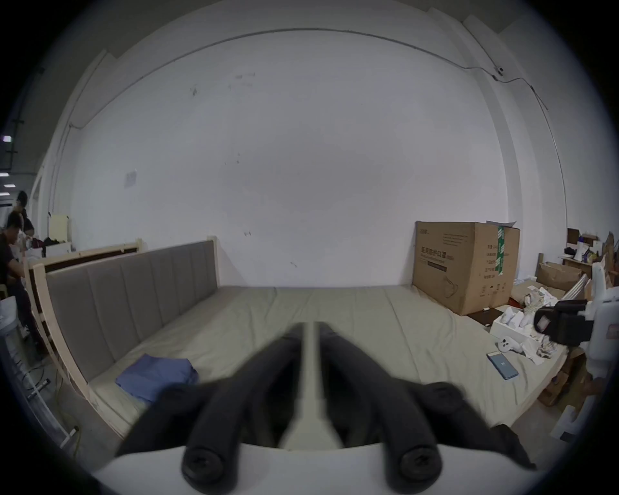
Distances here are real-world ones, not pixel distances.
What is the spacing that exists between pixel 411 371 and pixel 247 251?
1.20m

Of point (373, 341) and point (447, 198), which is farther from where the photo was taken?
point (447, 198)

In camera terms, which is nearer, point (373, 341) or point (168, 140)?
point (373, 341)

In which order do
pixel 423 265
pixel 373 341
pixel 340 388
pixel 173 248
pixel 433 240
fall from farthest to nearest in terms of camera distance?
pixel 423 265, pixel 433 240, pixel 173 248, pixel 373 341, pixel 340 388

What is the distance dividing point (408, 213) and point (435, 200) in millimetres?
286

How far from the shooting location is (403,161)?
1.18 metres

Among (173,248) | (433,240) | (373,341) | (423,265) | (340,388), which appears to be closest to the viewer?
(340,388)

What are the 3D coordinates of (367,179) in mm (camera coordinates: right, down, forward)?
(413, -489, 1208)

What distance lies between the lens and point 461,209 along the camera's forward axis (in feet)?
3.97

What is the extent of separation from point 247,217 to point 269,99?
0.99 m

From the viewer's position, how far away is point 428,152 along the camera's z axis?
3.813 ft

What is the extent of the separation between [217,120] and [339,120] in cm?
98.4

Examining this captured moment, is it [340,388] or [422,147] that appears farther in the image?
[422,147]

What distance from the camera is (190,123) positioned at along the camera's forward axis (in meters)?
1.14

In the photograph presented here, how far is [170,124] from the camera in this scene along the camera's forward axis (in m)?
1.13

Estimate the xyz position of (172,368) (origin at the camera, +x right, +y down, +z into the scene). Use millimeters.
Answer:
(-434, 382, 390)

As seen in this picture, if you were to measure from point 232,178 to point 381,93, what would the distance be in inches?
55.91

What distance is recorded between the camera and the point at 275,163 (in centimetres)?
119.8

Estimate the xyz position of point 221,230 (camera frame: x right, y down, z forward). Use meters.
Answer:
(-0.654, -0.133, 1.251)

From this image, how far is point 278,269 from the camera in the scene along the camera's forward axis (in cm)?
128.6

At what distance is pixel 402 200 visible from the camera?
122.3cm

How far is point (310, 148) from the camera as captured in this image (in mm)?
1184

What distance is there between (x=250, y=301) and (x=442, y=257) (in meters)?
1.18
